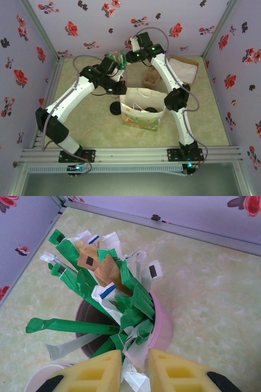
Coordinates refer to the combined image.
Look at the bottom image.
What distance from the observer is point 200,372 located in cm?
6.3

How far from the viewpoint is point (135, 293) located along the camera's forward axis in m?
0.111

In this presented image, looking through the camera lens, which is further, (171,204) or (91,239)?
(171,204)

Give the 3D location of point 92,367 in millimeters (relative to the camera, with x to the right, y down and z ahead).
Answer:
(-18, 33, 71)

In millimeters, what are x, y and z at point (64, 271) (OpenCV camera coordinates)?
(-64, -22, 152)

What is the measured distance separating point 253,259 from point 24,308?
57.6 cm

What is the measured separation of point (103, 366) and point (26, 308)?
486 millimetres

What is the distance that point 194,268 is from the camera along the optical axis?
0.327 metres

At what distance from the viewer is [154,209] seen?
384 millimetres

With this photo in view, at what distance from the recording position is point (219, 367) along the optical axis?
0.262 metres

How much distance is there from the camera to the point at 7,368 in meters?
0.415

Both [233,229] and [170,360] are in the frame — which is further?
[233,229]

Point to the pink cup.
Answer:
(163,327)

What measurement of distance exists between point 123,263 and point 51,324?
8.8 cm

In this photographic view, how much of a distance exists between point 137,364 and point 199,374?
0.201 feet

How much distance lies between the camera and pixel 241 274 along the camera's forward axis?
11.55 inches

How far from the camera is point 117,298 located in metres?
0.111

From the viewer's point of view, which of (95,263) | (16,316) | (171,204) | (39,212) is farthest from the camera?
(39,212)
